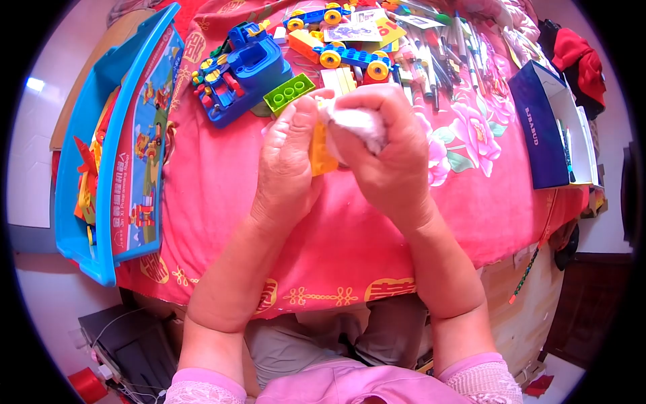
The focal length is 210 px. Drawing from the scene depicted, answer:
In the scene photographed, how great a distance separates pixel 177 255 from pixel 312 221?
207mm

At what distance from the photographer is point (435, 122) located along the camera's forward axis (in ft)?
0.826

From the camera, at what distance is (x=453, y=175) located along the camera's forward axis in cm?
23.1

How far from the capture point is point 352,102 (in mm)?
135

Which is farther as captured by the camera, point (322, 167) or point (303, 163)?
point (322, 167)

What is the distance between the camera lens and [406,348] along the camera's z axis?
0.914ft

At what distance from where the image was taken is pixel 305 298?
0.789ft

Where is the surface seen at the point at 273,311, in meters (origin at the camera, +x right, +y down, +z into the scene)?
(-0.071, 0.167, 0.258)

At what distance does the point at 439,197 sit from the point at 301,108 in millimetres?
200

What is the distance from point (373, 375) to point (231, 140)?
0.375 m

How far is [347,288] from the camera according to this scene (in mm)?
238

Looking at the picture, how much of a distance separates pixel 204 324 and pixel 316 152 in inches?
9.25

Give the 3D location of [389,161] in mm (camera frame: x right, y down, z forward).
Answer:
(47, -24, 139)

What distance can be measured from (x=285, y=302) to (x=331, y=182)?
163 mm

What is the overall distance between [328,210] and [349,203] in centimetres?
2.5

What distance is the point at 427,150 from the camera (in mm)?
130

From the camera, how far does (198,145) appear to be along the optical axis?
0.250 m

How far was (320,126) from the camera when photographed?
0.157 meters

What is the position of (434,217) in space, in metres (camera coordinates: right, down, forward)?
(0.102, 0.020, 0.169)
